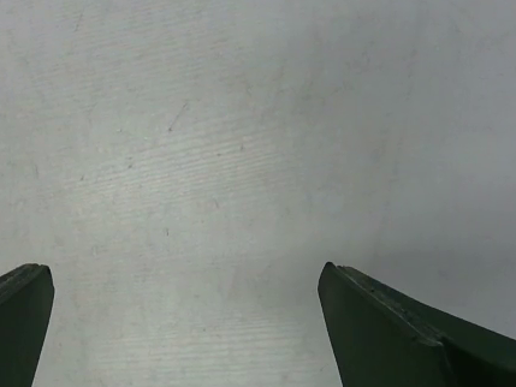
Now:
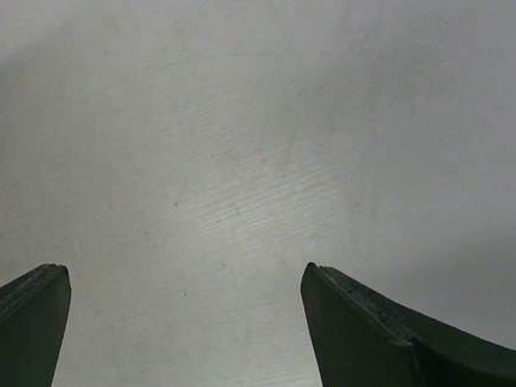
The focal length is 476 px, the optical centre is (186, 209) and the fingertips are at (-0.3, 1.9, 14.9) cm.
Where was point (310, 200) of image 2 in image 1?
[327, 144]
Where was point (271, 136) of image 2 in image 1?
[293, 65]
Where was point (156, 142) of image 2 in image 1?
[157, 52]
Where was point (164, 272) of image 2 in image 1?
[146, 204]
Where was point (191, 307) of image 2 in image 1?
[172, 248]
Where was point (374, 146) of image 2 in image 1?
[408, 93]
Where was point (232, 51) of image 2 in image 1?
out of view
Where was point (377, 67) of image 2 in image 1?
[426, 4]
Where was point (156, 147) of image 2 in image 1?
[156, 58]
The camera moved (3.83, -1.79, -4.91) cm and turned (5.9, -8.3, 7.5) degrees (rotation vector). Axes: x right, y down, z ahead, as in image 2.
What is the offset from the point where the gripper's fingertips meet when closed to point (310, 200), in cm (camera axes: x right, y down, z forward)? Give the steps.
Same point in image 1: (327, 144)
Lens distortion: small
With the camera's turn undone = (327, 144) rotated by (-5.9, 8.3, -7.5) degrees = (397, 168)
Disparity in x = 397 - 310 = 87 px
Pixels from centre = 397 - 186 = 211 px
Depth = (focal length × move right - pixels from centre × move ahead) / disparity = (476 × 3.83 - 211 × (-4.91)) / 87 = (1823.08 - (-1036.01)) / 87 = 2859.09 / 87 = 32.9 cm
Right of the camera = (x - centre x) × depth / focal length = (310 - 186) × 32.9 / 476 = 8.6 cm
Down from the camera = (y - centre y) × depth / focal length = (200 - 209) × 32.9 / 476 = -0.6 cm
Offset = (right, down, depth) - fingertips = (8.6, -0.6, 32.9) - (-0.3, 1.9, 14.9) = (8.9, -2.5, 18.0) cm
Between the fingers? no
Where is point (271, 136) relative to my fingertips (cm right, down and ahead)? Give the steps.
Same point in image 1: (293, 65)
Lens distortion: small
With the camera's turn undone = (293, 65) rotated by (-5.9, 8.3, -7.5) degrees = (347, 95)
Disparity in x = 347 - 271 = 76 px
Pixels from centre = 347 - 186 = 161 px
Depth = (focal length × move right - pixels from centre × move ahead) / disparity = (476 × 3.83 - 161 × (-4.91)) / 76 = (1823.08 - (-790.51)) / 76 = 2613.59 / 76 = 34.4 cm
Right of the camera = (x - centre x) × depth / focal length = (271 - 186) × 34.4 / 476 = 6.1 cm
Down from the camera = (y - centre y) × depth / focal length = (136 - 209) × 34.4 / 476 = -5.3 cm
Offset = (right, down, depth) - fingertips = (6.1, -5.3, 34.4) - (-0.3, 1.9, 14.9) = (6.4, -7.2, 19.5) cm
Between the fingers? no
